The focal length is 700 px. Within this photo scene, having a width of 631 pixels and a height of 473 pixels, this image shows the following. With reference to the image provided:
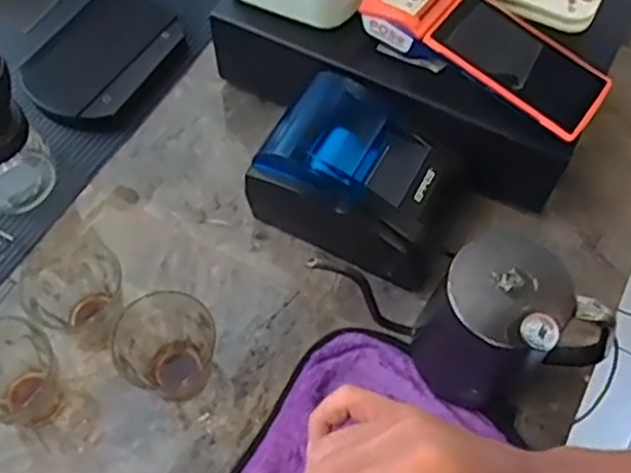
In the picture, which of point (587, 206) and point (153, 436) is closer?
point (153, 436)

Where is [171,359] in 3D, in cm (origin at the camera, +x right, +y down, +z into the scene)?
(-12.3, 10.5, 59.2)

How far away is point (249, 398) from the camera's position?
1.924 ft

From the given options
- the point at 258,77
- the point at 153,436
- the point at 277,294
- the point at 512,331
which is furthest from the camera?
the point at 258,77

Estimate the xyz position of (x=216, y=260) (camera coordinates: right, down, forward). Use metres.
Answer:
(-0.092, 0.023, 0.648)

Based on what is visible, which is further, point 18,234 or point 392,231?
point 18,234

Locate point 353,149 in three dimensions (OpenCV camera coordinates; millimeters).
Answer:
(34, -78, 626)

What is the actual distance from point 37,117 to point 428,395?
471 mm

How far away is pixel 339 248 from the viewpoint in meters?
0.631

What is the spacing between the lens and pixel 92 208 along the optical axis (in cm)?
67.6

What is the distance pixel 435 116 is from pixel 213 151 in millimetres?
226

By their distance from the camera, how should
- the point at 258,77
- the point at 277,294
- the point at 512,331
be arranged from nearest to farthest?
1. the point at 512,331
2. the point at 277,294
3. the point at 258,77

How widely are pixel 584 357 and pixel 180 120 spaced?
1.471 feet

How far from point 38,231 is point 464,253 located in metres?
0.401

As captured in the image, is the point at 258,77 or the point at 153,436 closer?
the point at 153,436

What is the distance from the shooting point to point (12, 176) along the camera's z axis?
681 mm

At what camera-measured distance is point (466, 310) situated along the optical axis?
485mm

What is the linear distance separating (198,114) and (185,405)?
30.1 cm

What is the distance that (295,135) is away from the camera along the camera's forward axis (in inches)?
23.19

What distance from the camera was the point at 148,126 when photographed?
72.7 cm

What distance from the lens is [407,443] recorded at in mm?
294

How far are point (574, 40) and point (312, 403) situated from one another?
41.9 centimetres

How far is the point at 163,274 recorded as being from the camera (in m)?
0.646
